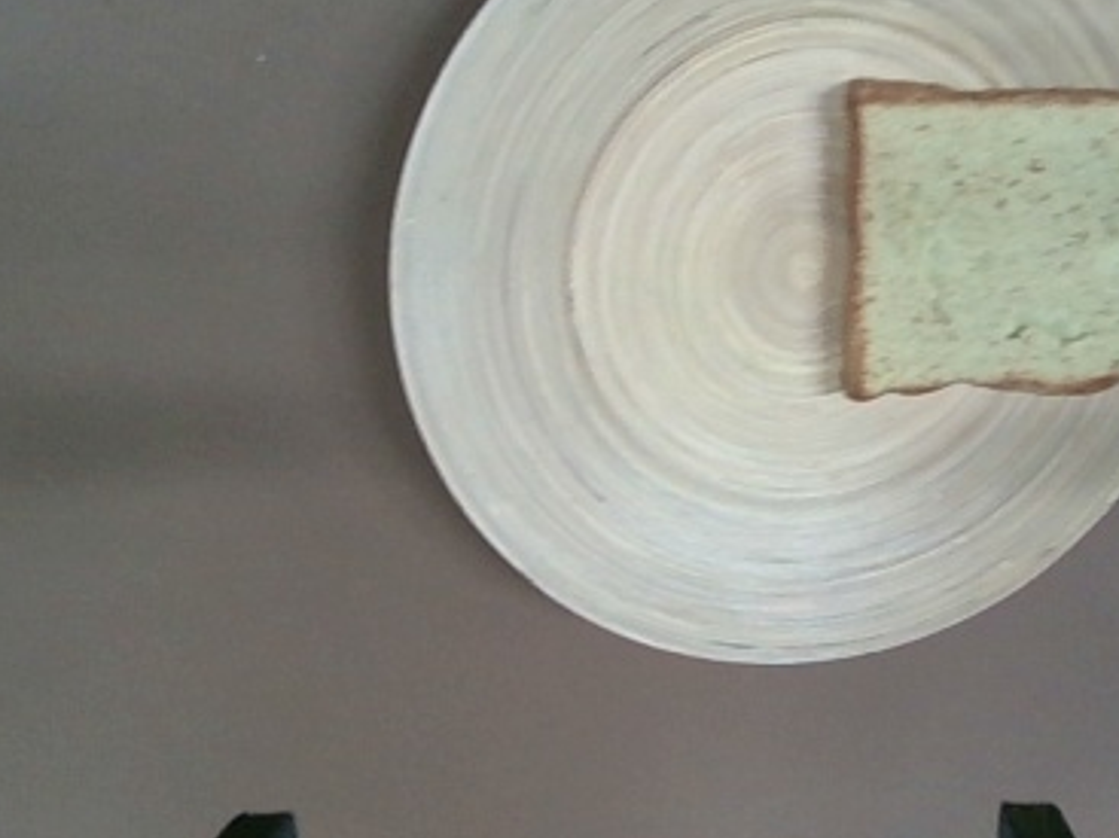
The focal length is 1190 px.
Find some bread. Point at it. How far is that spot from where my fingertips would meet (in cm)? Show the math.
Where the fingertips would meet: at (654, 831), depth ~ 16.4 cm
Bread: at (1056, 233), depth ~ 42.1 cm
Forward = object depth - fingertip depth = 42.1 - 16.4 = 25.7 cm
Right of the fingertips ~ 12.7 cm
Down from the fingertips ~ -11.6 cm
Total distance = sqrt(forward**2 + right**2 + down**2) = sqrt(25.7**2 + 12.7**2 + (-11.6)**2) = 30.9 cm
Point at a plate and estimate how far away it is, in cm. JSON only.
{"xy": [620, 217], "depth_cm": 41.8}
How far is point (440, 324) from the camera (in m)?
0.39
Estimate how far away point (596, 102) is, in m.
0.40
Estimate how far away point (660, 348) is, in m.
0.44
